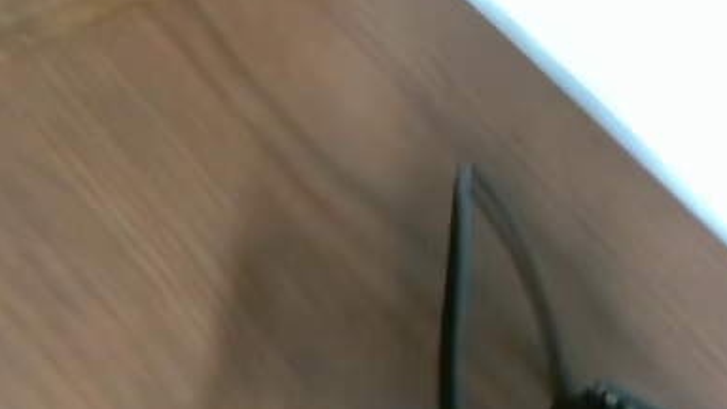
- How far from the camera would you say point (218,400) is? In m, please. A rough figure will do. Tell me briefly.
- In camera coordinates, point (218,400) has a depth of 0.22 meters.
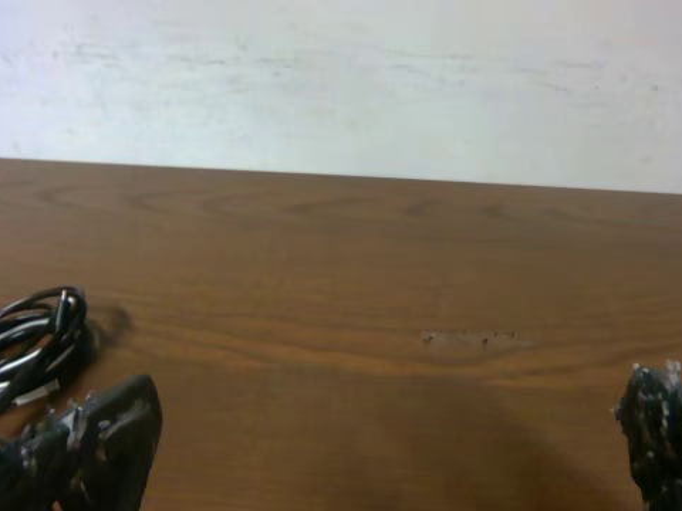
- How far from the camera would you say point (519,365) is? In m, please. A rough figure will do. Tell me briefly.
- In camera coordinates, point (519,365) has a depth of 0.32 meters.
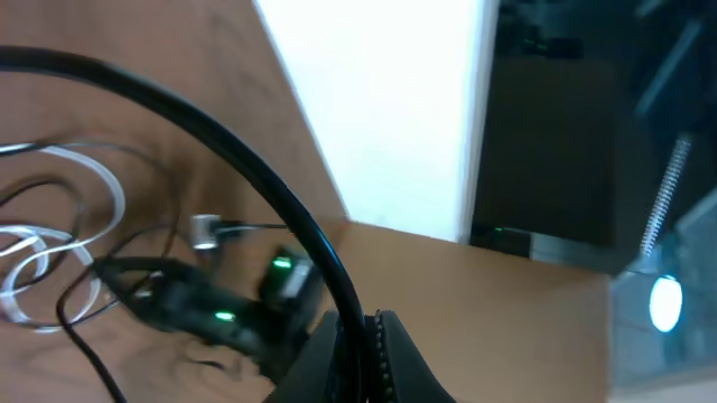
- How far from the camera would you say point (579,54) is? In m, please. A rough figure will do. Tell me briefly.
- In camera coordinates, point (579,54) has a depth of 1.02 meters.
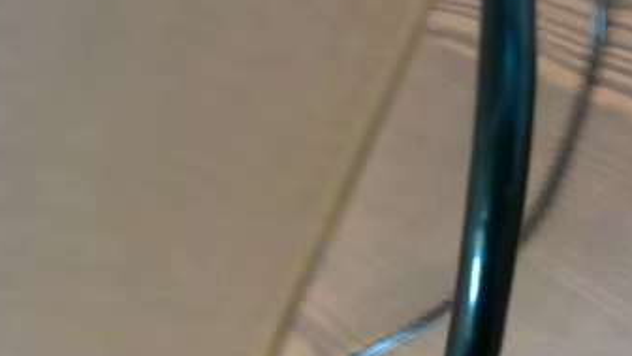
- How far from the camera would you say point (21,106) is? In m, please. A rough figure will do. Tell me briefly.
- In camera coordinates, point (21,106) has a depth of 0.26 meters.
